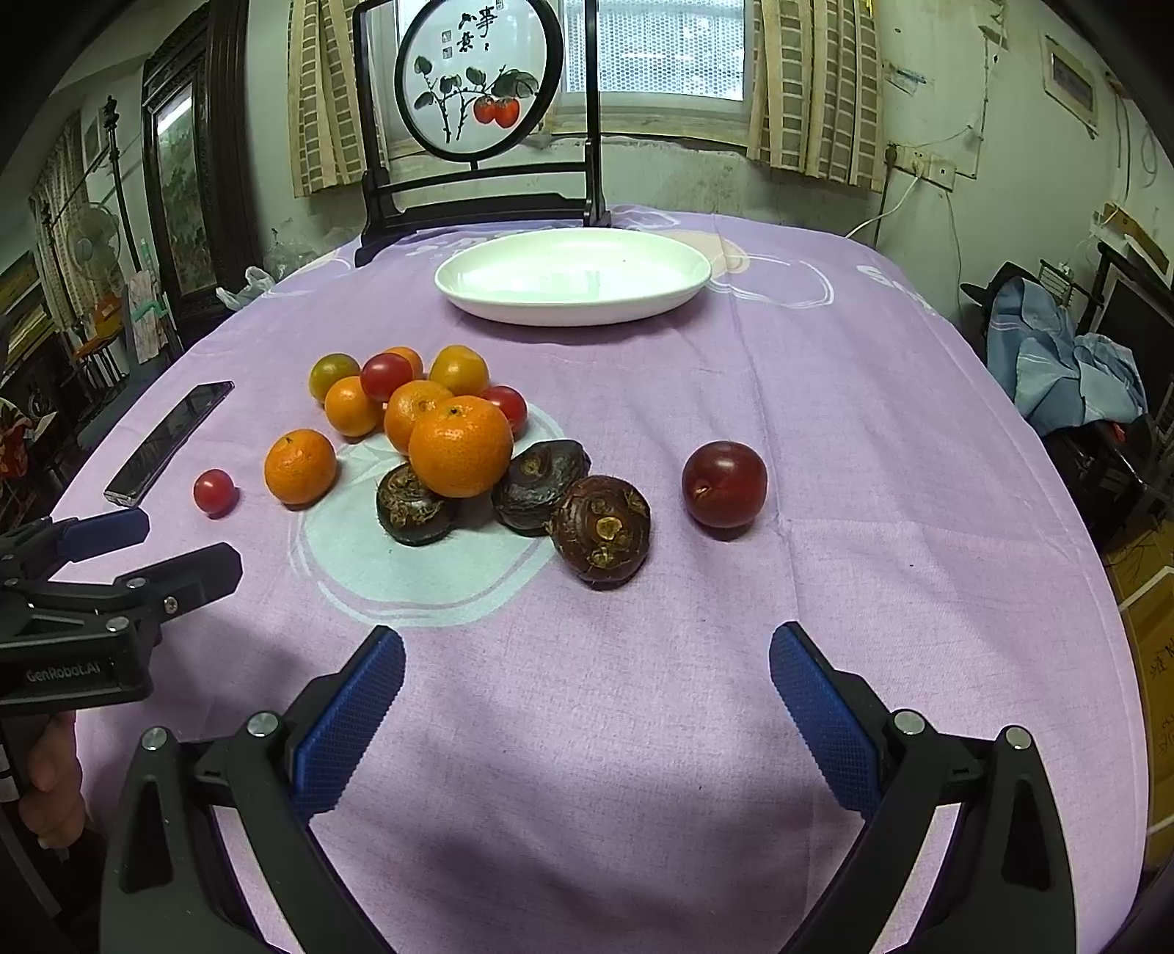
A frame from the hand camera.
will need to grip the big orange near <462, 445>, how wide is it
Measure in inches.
1.7 inches
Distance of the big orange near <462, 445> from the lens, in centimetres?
17.4 centimetres
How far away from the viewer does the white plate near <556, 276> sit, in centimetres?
41.7 centimetres
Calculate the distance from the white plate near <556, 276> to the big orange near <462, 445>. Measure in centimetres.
31.9 centimetres
